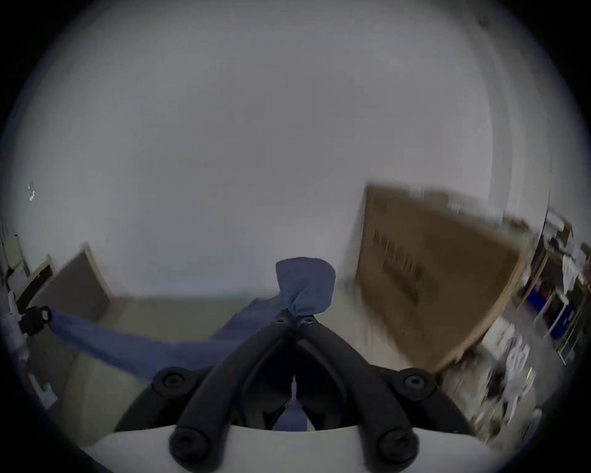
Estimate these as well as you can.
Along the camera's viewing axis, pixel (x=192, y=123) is 45.6 centimeters out.
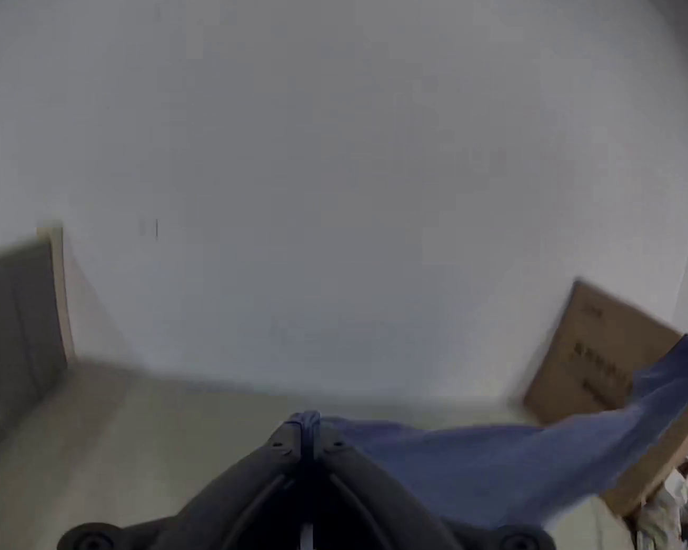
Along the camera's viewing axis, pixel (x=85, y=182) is 49.2 centimeters out.
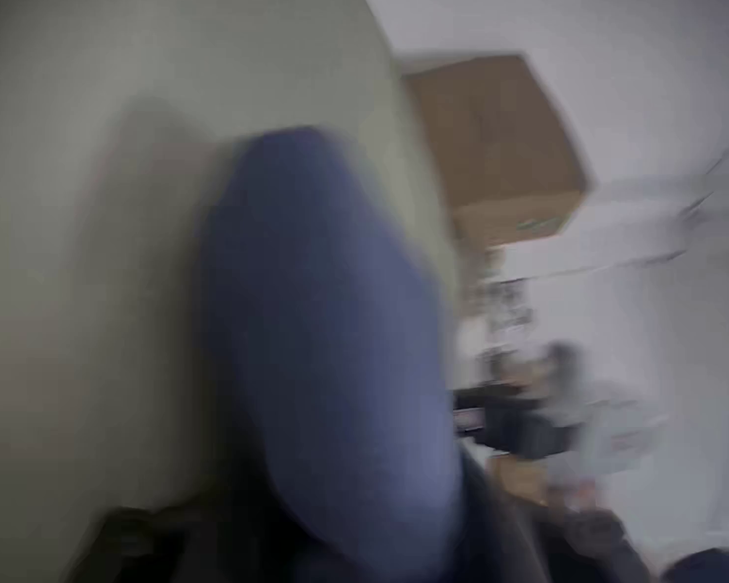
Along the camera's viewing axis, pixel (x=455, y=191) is 76.7 centimeters out.
